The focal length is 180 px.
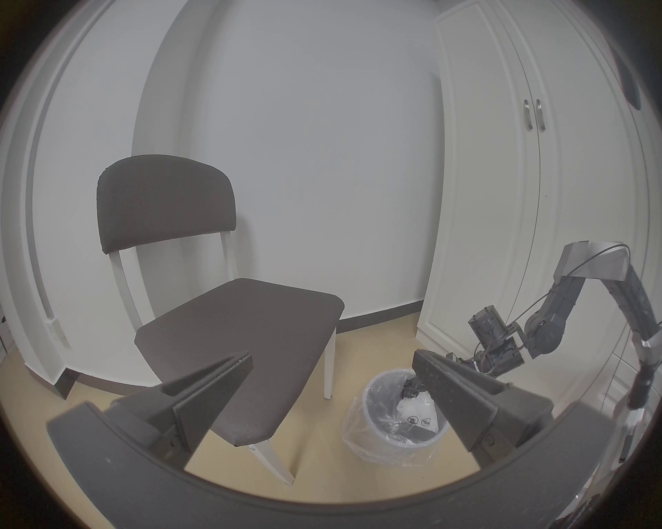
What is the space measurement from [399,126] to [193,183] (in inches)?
35.79

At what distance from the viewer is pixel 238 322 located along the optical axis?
1.084 feet

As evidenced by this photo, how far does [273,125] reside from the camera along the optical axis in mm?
554

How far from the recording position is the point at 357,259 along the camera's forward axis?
0.867 metres

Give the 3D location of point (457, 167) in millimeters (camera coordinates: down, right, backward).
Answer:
(-402, 516, -577)

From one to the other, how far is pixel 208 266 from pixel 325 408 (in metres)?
0.693

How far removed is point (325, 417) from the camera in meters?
0.506

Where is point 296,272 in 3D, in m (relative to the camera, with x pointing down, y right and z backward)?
(0.028, -0.149, -0.776)

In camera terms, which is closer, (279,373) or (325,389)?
(279,373)

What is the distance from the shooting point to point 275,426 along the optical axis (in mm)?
159

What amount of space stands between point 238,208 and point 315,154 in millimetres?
369

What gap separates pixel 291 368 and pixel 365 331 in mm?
826

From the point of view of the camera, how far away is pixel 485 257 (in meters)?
0.524

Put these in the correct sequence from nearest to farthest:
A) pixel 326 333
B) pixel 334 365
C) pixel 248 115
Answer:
pixel 326 333
pixel 248 115
pixel 334 365

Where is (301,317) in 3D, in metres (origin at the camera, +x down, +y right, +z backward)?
(0.109, -0.060, -0.368)

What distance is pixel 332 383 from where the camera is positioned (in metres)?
0.561

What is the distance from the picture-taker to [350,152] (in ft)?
2.262

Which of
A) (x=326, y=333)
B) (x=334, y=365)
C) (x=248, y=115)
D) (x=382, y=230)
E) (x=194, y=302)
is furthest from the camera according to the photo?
(x=382, y=230)

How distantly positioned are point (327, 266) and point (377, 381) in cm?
52.2

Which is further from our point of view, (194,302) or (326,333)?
(194,302)

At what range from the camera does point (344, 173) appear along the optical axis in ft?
2.335

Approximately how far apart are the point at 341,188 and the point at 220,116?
56.0cm

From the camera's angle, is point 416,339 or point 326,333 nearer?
point 326,333
